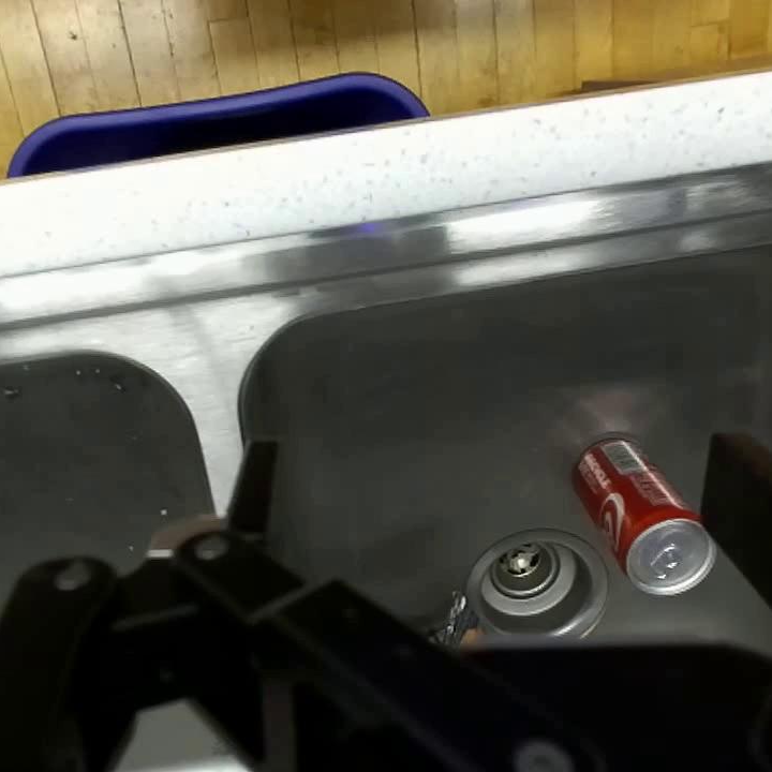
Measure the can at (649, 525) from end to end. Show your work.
Physical size ≈ 11.4 cm
Opposite edges: (597, 440), (688, 588)
Size in the image = √((688 - 597)² + (588 - 440)²) = 174 px
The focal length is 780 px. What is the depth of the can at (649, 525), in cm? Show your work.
Depth = focal length · physical size / size in the image = 780 · 11.4 / 174 = 51.1 cm
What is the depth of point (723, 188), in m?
0.36
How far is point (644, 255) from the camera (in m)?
0.38
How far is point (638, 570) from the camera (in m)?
0.48
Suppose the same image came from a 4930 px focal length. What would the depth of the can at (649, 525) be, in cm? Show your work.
Depth = focal length · physical size / size in the image = 4930 · 11.4 / 174 = 323.0 cm
